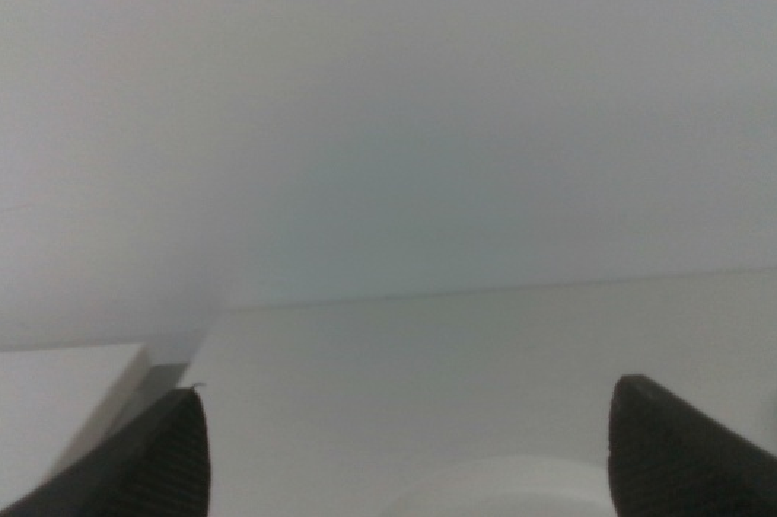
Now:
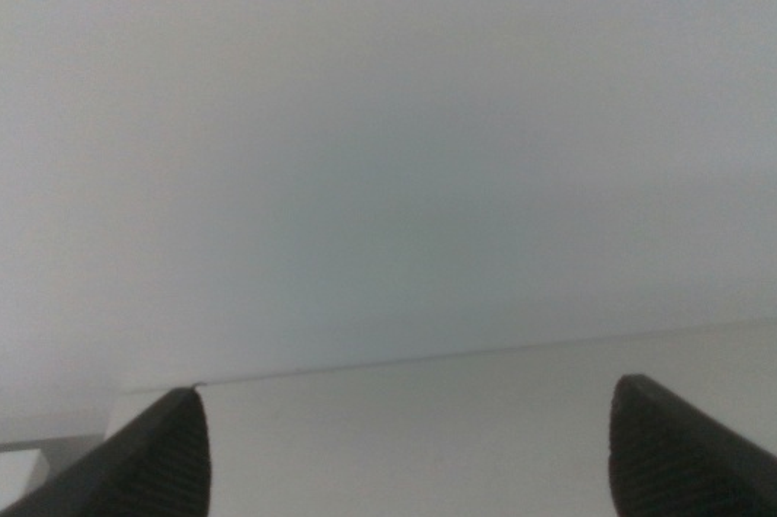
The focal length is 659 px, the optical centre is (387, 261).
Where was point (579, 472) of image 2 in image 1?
[686, 358]
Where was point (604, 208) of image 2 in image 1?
[705, 119]
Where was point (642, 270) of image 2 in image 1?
[749, 193]
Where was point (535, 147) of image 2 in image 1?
[632, 49]
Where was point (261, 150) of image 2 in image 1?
[374, 45]
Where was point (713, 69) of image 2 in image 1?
out of view
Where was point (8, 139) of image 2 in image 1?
[162, 28]
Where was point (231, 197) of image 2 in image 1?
[343, 92]
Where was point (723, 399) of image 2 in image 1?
out of view
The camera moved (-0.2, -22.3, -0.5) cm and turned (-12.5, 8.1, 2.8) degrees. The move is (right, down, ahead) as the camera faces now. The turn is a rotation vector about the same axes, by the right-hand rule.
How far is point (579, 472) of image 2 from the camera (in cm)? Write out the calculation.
Same point in image 1: (686, 358)
Lens distortion: small
Corrected for the turn = (686, 358) rotated by (12.5, -8.1, -2.8) degrees = (579, 200)
Disparity in y = 200 - 472 = -272 px
Pixels from centre = 200 - 261 = -61 px
Depth = (focal length * move down - pixels from centre * move ahead) / disparity = (659 * (-22.3) - (-61) * (-0.5)) / (-272) = (-14695.7 - 30.5) / (-272) = -14726.2 / (-272) = 54.1 cm
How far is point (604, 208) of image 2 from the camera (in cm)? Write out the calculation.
Same point in image 1: (705, 119)
Lens distortion: small
Corrected for the turn = (705, 119) rotated by (12.5, -8.1, -2.8) degrees = (605, -42)
Disparity in y = -42 - 208 = -250 px
Pixels from centre = -42 - 261 = -303 px
Depth = (focal length * move down - pixels from centre * move ahead) / disparity = (659 * (-22.3) - (-303) * (-0.5)) / (-250) = (-14695.7 - 151.5) / (-250) = -14847.2 / (-250) = 59.4 cm
